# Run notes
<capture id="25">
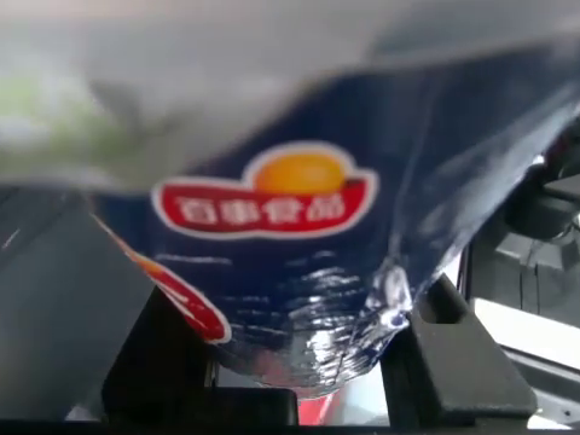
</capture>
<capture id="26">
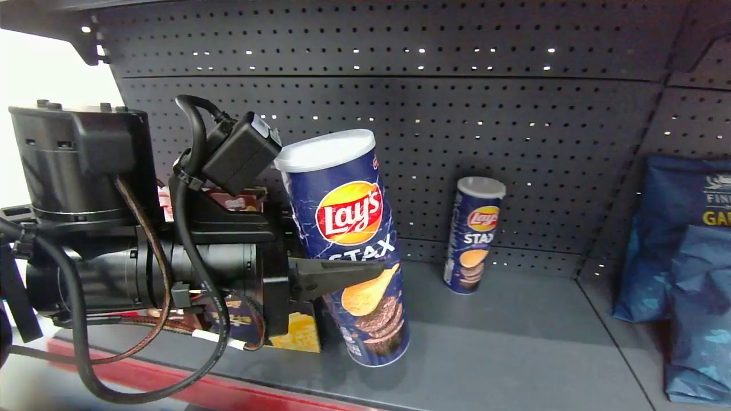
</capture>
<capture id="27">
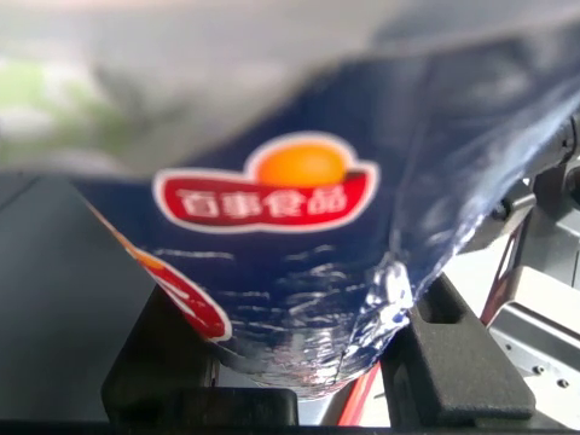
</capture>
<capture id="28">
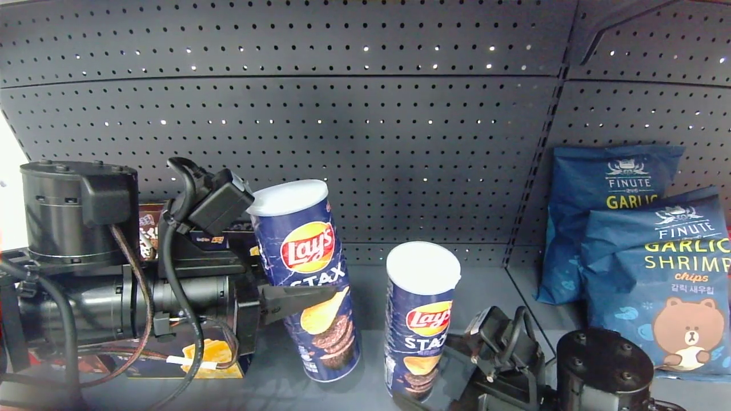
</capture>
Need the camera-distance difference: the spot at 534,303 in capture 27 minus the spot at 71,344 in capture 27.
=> Roughly 14.8 cm farther from the camera.
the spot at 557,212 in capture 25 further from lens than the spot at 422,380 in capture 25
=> yes
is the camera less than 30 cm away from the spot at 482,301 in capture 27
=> no
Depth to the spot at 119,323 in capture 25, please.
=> I'd estimate 33.1 cm.
